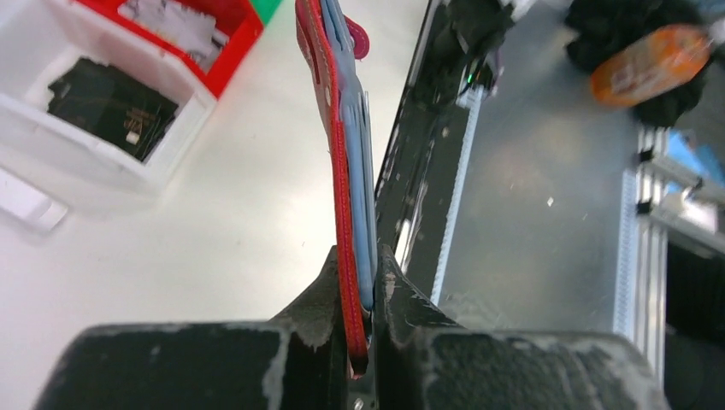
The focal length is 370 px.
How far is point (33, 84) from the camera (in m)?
0.39
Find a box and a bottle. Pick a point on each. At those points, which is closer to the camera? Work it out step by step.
Box: pixel (54, 32), depth ≈ 38.0 cm
Bottle: pixel (665, 59), depth ≈ 59.6 cm
Depths: 38.0 < 59.6
Closer: box
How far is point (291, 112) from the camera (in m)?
0.49
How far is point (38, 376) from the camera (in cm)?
34.5
